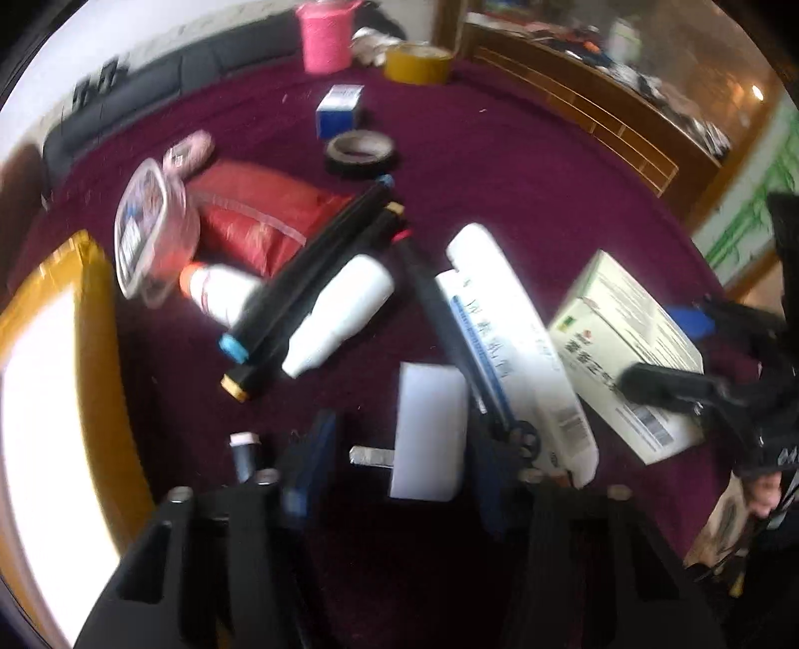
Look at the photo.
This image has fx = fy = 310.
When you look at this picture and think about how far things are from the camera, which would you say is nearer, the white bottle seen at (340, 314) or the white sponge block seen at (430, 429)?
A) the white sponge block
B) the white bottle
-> A
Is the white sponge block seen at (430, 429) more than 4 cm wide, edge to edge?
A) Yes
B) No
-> B
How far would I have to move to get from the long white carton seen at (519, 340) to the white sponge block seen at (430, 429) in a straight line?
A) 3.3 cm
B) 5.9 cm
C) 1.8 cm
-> B
